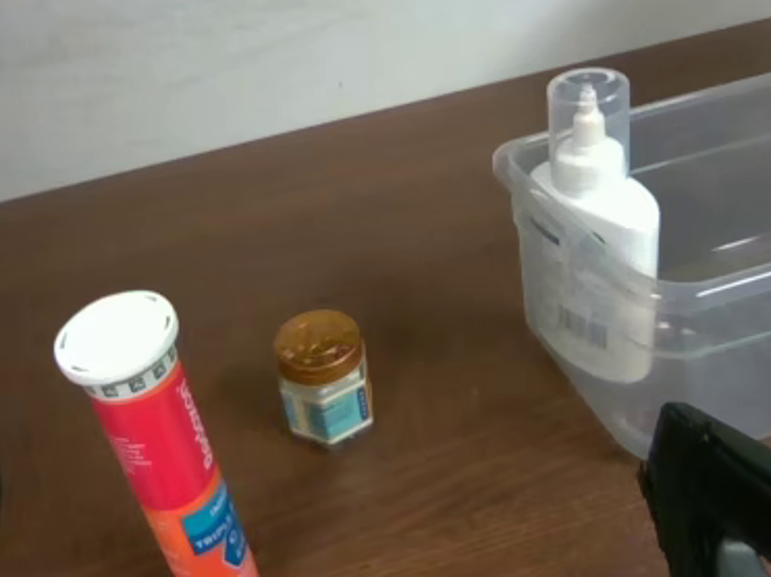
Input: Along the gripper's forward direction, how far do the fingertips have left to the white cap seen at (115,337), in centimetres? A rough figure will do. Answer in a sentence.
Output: Only counting the approach direction, the white cap seen at (115,337) is forward of the fingertip plane by 7cm.
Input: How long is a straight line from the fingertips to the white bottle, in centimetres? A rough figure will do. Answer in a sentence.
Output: The white bottle sits 20cm from the gripper's fingertips.
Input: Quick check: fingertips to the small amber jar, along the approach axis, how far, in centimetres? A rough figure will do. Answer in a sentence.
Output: The gripper's remaining advance to be level with the small amber jar is 17cm.
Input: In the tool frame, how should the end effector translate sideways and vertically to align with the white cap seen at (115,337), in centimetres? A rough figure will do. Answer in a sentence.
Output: The in-plane displacement from the gripper axis to the white cap seen at (115,337) amounts to 6cm to the left and 4cm down.
